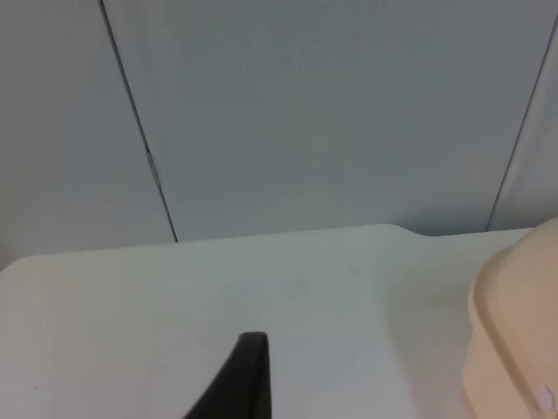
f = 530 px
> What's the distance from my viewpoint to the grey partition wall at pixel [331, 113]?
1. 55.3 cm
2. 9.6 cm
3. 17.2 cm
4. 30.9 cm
1. 55.3 cm
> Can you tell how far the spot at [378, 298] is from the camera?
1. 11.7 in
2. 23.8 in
2. 23.8 in
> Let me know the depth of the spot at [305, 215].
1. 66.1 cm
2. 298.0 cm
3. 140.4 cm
1. 66.1 cm
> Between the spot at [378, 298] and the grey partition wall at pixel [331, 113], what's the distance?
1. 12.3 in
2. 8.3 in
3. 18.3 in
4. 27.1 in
2. 8.3 in
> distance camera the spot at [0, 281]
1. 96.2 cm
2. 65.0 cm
2. 65.0 cm
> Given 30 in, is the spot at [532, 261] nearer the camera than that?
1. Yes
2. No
1. Yes
